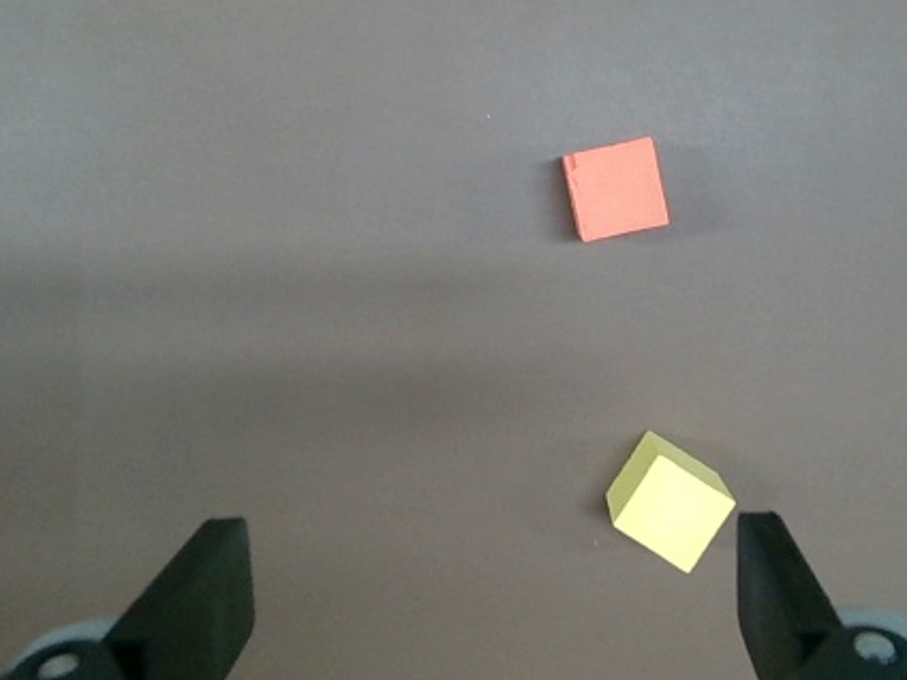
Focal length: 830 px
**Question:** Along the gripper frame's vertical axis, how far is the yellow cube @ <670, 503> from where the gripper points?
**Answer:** Down: 17.6 cm

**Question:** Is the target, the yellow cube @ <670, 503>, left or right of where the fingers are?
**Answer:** Right

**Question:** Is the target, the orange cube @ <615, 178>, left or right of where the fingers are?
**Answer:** Right

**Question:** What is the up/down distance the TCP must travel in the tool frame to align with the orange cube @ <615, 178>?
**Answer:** Up: 4.5 cm

